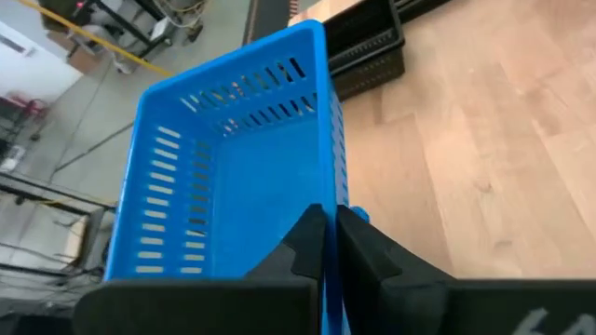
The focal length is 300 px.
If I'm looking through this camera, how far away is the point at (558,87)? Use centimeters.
26.1
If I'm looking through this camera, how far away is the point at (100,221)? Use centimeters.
231.5
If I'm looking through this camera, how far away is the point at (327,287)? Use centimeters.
9.1
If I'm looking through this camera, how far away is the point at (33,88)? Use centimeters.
444.3
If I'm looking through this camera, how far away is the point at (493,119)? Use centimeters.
28.0
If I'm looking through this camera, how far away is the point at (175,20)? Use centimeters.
357.5
